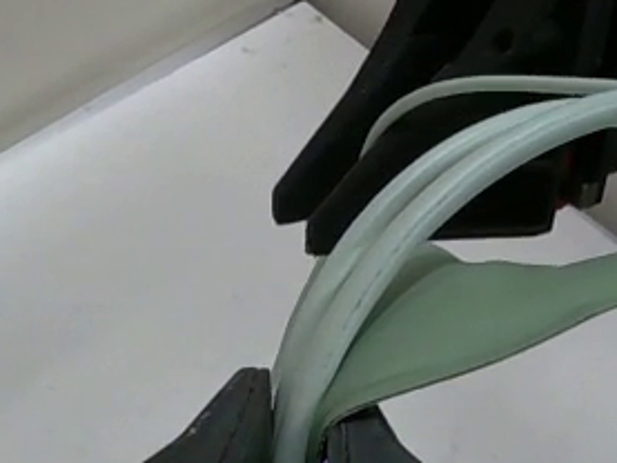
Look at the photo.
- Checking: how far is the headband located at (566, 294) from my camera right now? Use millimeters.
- Approximately 125 mm
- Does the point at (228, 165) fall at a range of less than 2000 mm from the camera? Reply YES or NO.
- YES
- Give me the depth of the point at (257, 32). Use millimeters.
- Approximately 964 mm
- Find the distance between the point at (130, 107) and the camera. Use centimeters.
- Approximately 87.0 cm
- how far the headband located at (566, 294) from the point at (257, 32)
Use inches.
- Approximately 34.4 in
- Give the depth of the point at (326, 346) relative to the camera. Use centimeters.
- Approximately 12.7 cm
